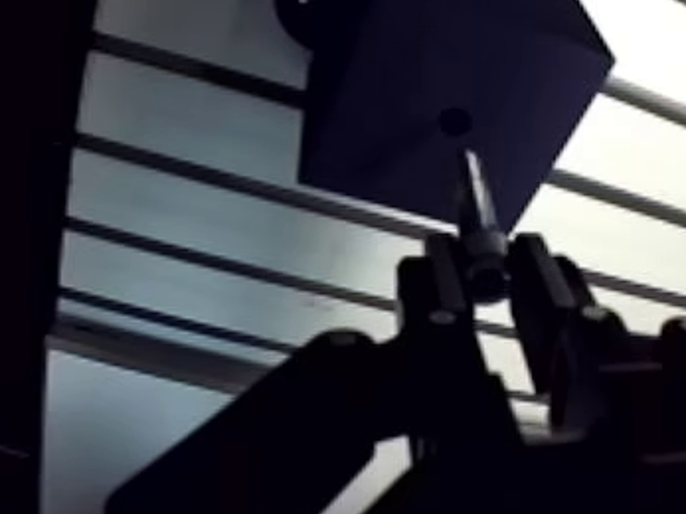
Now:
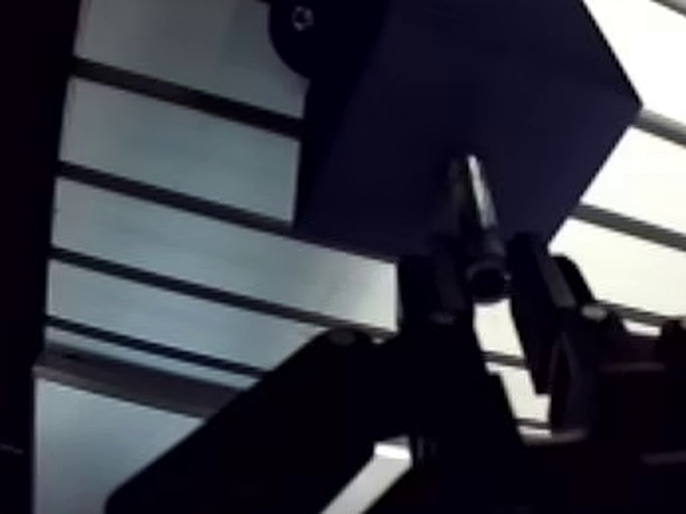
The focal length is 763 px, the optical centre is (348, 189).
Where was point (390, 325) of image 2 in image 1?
[391, 298]
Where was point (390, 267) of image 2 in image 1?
[389, 239]
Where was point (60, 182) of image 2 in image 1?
[76, 154]
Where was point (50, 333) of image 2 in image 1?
[63, 304]
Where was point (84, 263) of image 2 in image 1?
[95, 232]
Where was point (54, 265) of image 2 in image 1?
[68, 235]
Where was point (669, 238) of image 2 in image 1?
[654, 210]
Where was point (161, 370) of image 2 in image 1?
[168, 340]
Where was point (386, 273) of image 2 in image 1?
[385, 244]
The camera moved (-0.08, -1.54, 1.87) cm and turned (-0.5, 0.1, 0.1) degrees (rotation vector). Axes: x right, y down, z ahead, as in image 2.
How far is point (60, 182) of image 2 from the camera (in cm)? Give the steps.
Match in image 1: (76, 154)
Lens distortion: too large to triangulate
Estimated depth ≈ 29.7 cm
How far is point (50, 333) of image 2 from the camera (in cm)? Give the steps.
Match in image 1: (63, 304)
Lens distortion: too large to triangulate
Estimated depth ≈ 36.0 cm
